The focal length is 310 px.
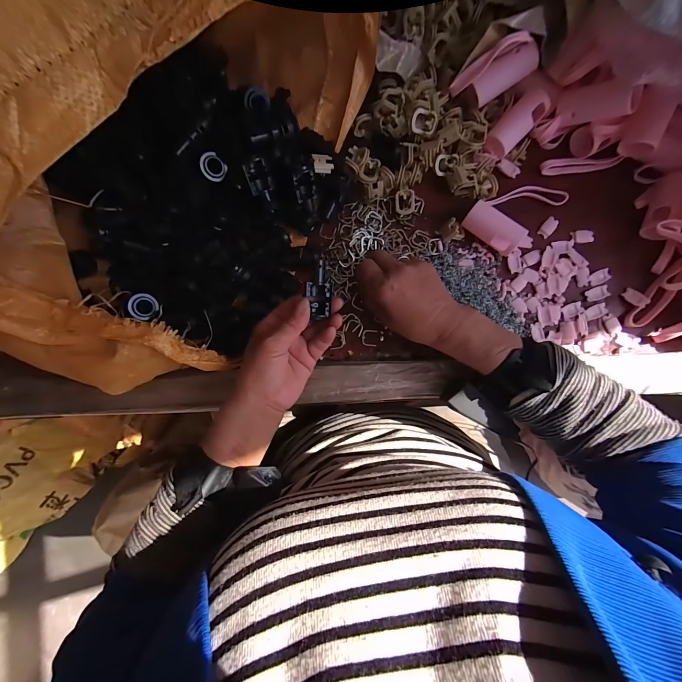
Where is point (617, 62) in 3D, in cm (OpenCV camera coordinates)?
(24.3, -24.5, 26.9)

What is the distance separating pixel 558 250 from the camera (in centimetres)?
34.2

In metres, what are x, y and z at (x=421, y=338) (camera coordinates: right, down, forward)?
(0.075, -0.002, 0.286)

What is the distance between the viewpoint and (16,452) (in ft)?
2.815

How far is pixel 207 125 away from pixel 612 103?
0.391 meters

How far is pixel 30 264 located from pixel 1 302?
0.057 meters

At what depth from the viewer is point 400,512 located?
173mm

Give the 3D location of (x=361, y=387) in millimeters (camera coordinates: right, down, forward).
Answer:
(22, 50, 329)

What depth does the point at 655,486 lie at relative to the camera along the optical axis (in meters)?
0.201

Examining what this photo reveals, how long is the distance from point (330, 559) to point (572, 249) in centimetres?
38.9

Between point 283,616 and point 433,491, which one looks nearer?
point 283,616

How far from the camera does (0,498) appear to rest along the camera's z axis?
0.819 m

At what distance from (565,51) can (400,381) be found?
1.202 ft

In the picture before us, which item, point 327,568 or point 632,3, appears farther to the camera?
point 632,3

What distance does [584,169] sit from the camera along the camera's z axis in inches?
13.53

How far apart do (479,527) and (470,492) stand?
0.075 ft

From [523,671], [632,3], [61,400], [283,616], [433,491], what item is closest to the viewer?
[523,671]

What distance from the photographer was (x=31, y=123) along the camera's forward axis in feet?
0.524

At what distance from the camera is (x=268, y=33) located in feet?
1.033

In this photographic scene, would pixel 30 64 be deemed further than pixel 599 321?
No

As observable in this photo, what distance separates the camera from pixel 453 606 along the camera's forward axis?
0.135 metres

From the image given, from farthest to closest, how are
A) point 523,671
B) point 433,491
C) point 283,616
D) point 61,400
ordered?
point 61,400 → point 433,491 → point 283,616 → point 523,671

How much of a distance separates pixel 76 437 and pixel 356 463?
0.954 meters
